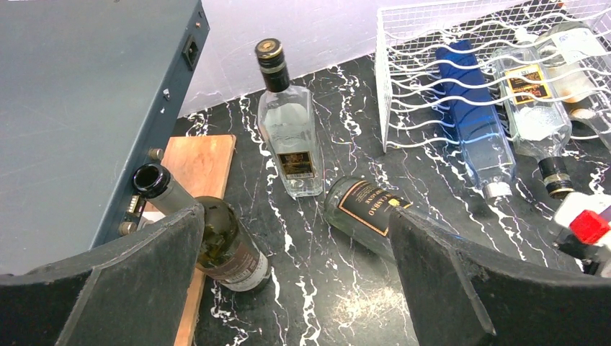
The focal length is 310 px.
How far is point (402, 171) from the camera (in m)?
0.533
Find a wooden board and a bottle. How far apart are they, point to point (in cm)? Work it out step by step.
Wooden board: pixel (198, 155), depth ≈ 60.5 cm
Bottle: pixel (285, 117), depth ≈ 37.0 cm
Gap across the image ≈ 18.3 cm
Depth gap = 60.5 - 37.0 = 23.5 cm
Straight-line distance = sqrt(gap across the image^2 + depth gap^2) = sqrt(18.3^2 + 23.5^2) = 29.8 cm
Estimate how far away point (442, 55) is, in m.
0.564
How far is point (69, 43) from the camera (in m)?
0.317
